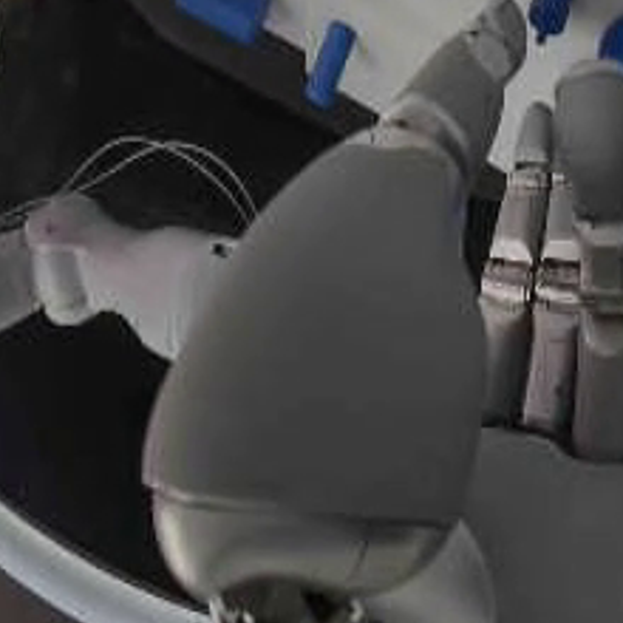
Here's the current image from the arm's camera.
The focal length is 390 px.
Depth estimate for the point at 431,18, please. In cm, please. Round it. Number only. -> 15
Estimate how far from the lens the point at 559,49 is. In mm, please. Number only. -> 119
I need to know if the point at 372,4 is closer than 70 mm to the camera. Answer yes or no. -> No
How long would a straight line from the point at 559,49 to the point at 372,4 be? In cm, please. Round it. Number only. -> 9
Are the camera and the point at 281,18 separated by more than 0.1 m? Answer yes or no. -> Yes
